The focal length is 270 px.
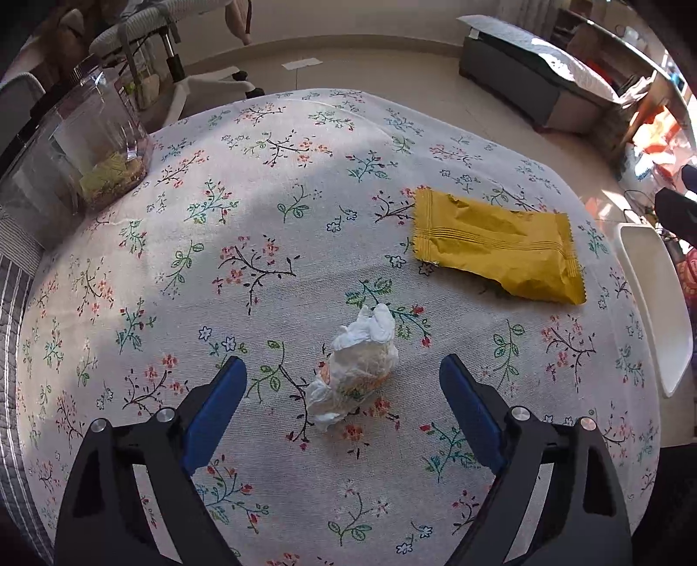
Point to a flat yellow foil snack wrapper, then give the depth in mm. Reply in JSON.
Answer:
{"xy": [492, 248], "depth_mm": 149}

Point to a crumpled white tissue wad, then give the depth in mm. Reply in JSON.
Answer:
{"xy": [355, 370], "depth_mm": 105}

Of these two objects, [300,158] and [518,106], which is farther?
[518,106]

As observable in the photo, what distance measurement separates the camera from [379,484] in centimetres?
10.8

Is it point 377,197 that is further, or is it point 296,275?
point 377,197

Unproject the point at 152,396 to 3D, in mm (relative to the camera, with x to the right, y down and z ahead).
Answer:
(-118, 66, 125)

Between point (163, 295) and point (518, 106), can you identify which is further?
point (518, 106)

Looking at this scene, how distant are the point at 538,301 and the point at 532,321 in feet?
0.050

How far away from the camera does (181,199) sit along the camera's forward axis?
0.188m

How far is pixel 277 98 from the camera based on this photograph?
0.252 metres

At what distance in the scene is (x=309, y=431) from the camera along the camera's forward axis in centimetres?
12.1

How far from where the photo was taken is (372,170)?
0.634 ft

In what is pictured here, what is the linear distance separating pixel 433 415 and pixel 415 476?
0.035 m

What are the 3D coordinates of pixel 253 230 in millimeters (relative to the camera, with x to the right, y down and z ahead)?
(-60, -39, 172)

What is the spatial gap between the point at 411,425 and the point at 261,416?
0.077 meters

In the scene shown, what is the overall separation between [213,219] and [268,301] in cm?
8.3

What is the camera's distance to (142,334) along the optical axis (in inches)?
5.56

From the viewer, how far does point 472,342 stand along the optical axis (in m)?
0.133

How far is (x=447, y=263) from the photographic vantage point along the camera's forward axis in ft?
0.479
